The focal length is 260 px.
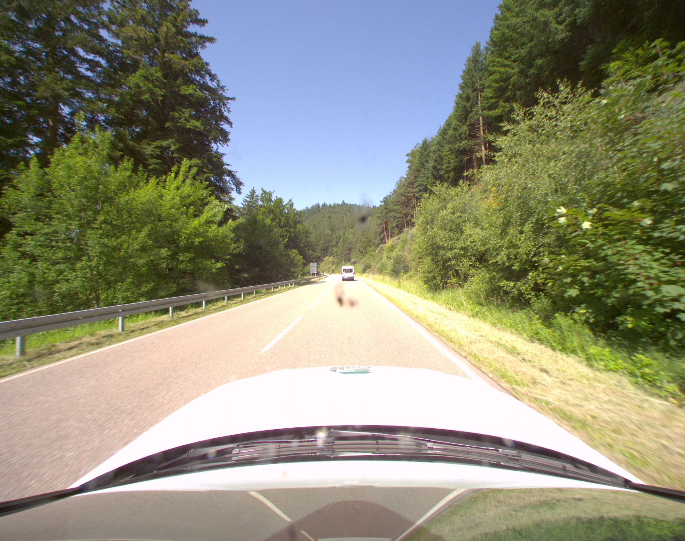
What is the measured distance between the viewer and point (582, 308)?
519 centimetres

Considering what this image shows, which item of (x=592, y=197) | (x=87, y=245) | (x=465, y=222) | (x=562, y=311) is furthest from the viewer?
(x=465, y=222)

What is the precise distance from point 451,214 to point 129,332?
14.2 metres

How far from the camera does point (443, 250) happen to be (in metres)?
14.7

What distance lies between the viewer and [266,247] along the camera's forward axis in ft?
90.5

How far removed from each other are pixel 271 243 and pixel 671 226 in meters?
31.9

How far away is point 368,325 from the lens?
7236 mm

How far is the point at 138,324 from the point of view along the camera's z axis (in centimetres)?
772

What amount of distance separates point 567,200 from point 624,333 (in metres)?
3.76

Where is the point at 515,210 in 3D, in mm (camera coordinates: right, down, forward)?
(4694, -1596, 7151)

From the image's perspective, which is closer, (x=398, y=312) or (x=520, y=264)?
(x=520, y=264)

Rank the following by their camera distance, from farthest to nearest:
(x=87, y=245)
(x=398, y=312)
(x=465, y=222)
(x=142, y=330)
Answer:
(x=465, y=222)
(x=87, y=245)
(x=398, y=312)
(x=142, y=330)

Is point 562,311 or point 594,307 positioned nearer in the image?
point 594,307

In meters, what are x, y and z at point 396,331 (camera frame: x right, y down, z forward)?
(1.24, 1.54, 6.44)

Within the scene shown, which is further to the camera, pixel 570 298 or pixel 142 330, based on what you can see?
pixel 142 330

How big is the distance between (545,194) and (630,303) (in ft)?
10.2

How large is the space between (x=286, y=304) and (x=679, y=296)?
11618 millimetres

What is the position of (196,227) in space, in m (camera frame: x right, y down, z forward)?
(-8.52, -2.35, 14.50)

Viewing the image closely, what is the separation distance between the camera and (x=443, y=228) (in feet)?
46.4

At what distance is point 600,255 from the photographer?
15.2ft

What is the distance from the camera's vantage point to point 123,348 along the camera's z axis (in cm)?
550

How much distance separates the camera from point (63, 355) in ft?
16.6

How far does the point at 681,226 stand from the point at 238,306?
536 inches
